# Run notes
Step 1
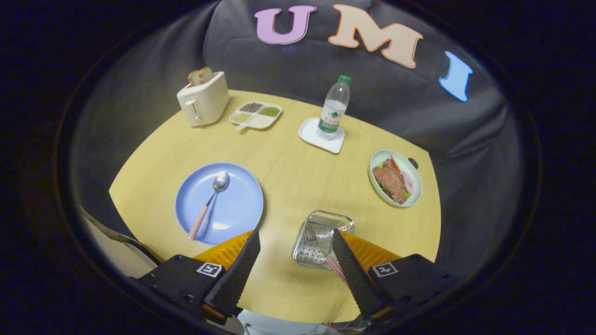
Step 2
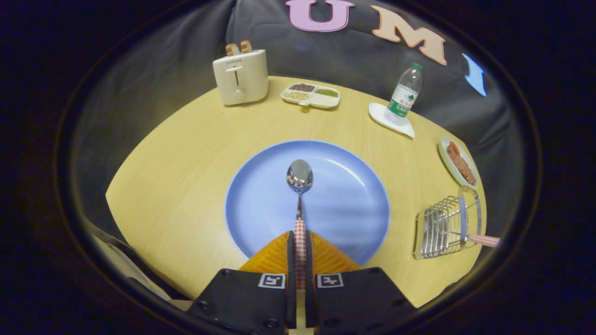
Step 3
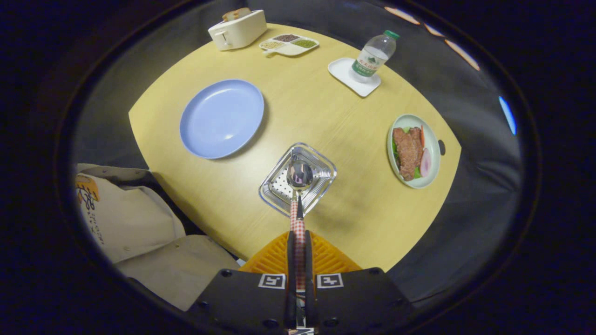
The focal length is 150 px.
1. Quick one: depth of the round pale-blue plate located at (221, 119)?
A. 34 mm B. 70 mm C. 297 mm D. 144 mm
C.
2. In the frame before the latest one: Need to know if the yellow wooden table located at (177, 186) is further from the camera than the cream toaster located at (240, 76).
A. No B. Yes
A.
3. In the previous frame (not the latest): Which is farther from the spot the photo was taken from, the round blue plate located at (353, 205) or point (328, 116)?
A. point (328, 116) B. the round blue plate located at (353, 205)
A.
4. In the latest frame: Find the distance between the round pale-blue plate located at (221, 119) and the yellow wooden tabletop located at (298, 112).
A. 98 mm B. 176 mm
B.
